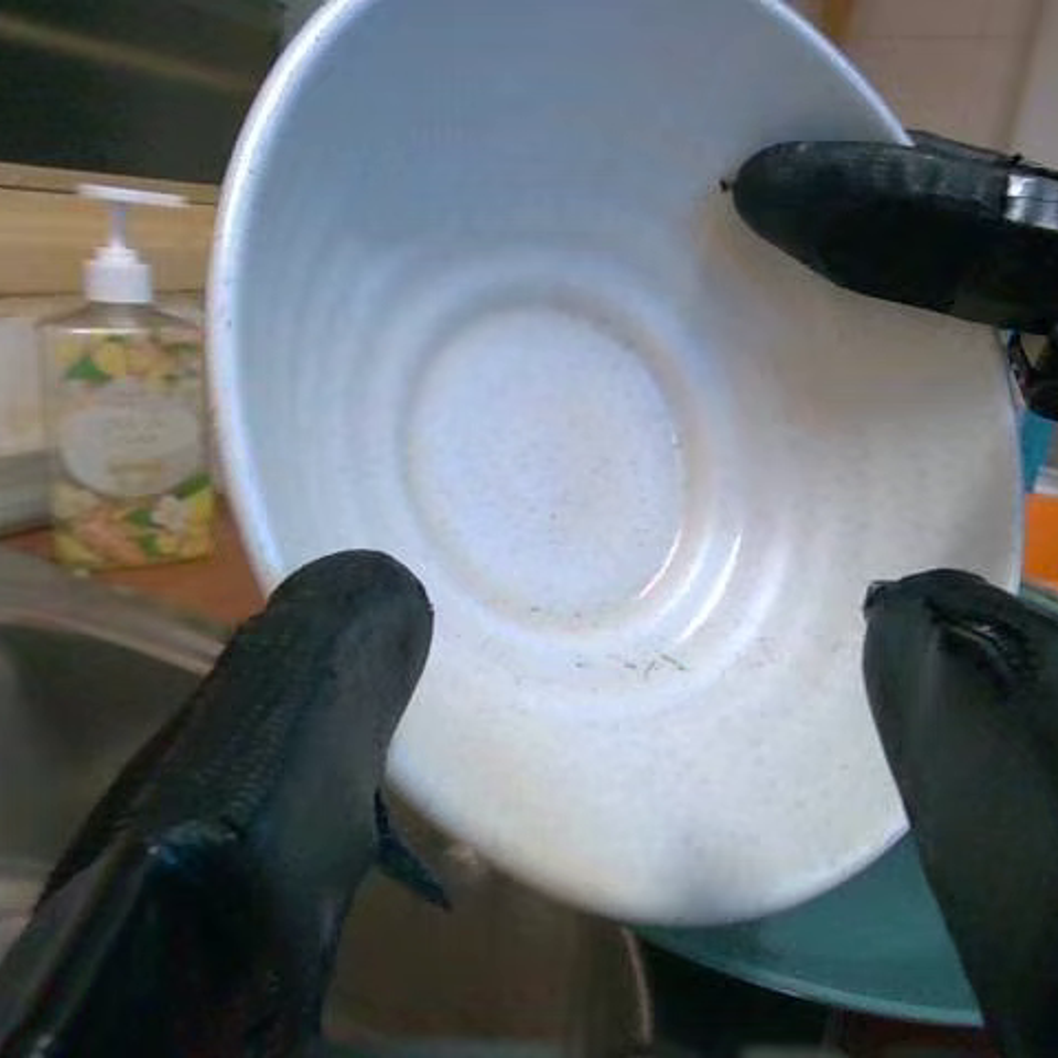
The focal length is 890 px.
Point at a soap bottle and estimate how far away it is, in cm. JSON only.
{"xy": [120, 444], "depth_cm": 42.6}
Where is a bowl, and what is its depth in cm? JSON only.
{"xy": [569, 444], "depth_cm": 20.2}
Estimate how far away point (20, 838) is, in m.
0.402
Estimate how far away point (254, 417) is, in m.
0.128
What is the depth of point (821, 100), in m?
0.185
